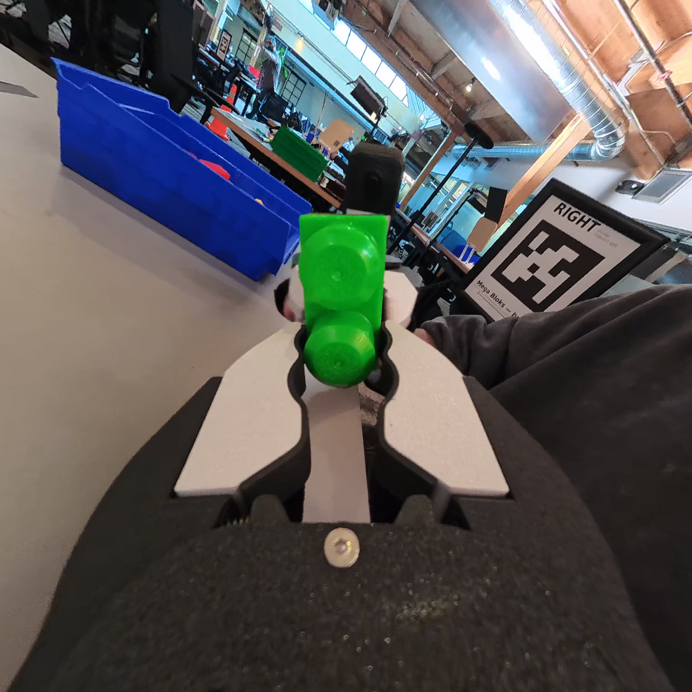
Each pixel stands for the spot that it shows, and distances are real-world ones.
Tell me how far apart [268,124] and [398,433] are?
2.98 m

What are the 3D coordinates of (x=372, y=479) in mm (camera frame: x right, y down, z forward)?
(29, 143, 309)

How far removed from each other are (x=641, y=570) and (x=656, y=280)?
491.1 cm

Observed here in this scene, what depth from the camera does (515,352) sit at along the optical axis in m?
0.43

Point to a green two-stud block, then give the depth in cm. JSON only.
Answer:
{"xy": [340, 284], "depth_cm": 9.7}

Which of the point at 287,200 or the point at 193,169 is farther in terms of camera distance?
the point at 287,200

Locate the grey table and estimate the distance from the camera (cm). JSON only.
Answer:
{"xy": [93, 337], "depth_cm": 22.0}

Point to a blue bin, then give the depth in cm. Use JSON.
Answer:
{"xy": [168, 180], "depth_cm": 35.2}

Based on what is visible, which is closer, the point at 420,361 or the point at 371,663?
the point at 371,663

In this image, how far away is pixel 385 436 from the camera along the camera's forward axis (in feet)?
0.24

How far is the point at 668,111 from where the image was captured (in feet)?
10.17

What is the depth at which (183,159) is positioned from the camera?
1.099 ft

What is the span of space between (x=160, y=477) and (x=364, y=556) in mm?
47

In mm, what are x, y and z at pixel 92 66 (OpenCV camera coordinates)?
(-2225, -2449, 2544)

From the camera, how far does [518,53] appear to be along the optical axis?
3109 millimetres

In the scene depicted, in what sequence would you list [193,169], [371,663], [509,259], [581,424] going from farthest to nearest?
[509,259] → [193,169] → [581,424] → [371,663]

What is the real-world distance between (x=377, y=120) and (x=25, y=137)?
2454mm

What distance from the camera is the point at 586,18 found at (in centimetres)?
286.7

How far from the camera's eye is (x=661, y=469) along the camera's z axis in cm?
24.9

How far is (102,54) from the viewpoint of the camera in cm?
255.9
